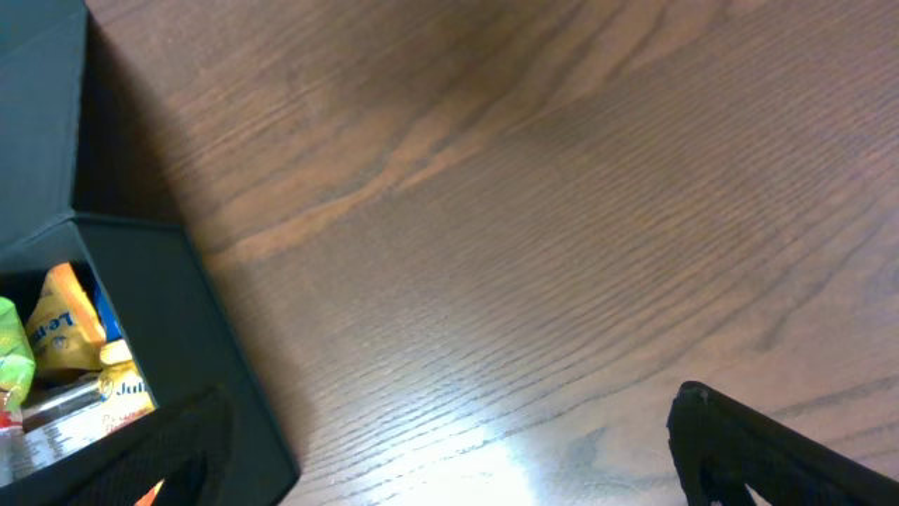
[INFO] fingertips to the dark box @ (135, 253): 230mm
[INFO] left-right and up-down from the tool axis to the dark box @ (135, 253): 170mm to the left, then 33mm down
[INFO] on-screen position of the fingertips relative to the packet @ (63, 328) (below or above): below
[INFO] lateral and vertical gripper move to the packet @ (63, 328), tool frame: 217mm to the left, then 75mm down
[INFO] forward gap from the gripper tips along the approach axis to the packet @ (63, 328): 141mm
